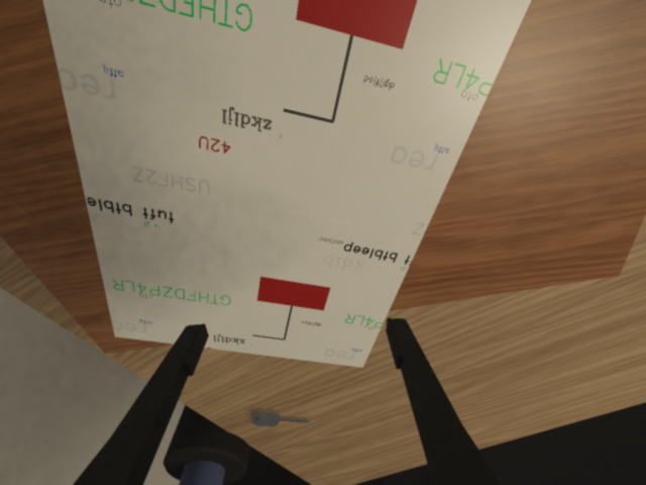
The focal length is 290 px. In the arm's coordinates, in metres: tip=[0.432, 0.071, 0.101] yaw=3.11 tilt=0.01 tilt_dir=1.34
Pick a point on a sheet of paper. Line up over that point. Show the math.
Sheet of paper: at (268, 157)
Where the gripper would land: (304, 227)
Error right in the picture ≈ -0.017 m
Error up in the picture ≈ 0.045 m
Picture right, in the arm's axes = (cos(yaw), sin(yaw)) = (cos(3.11), sin(3.11)) = (-1.000, 0.032)
Picture up, in the arm's axes = (-sin(yaw), cos(yaw)) = (-0.032, -1.000)
Move = error right * picture right + error up * picture up = -0.017 * (-1.000, 0.032) + 0.045 * (-0.032, -1.000) = (0.016, -0.046) m
Goal = tip + move = (0.432, 0.071) + (0.016, -0.046) = (0.448, 0.025) m
Distance to move = sqrt(0.016^2 + (-0.046)^2) = 0.049 m
Lined up before moving (within 0.02 m)? 0.049 >= 0.02, so no
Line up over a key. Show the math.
Key: at (273, 417)
Where the gripper would land: (304, 227)
Error right in the picture ≈ -0.042 m
Error up in the picture ≈ -0.217 m
Picture right, in the arm's axes = (cos(yaw), sin(yaw)) = (cos(3.11), sin(3.11)) = (-1.000, 0.032)
Picture up, in the arm's axes = (-sin(yaw), cos(yaw)) = (-0.032, -1.000)
Move = error right * picture right + error up * picture up = -0.042 * (-1.000, 0.032) + (-0.217) * (-0.032, -1.000) = (0.049, 0.216) m
Goal = tip + move = (0.432, 0.071) + (0.049, 0.216) = (0.481, 0.287) m
Distance to move = sqrt(0.049^2 + 0.216^2) = 0.221 m
Lined up before moving (within 0.02 m)? 0.221 >= 0.02, so no
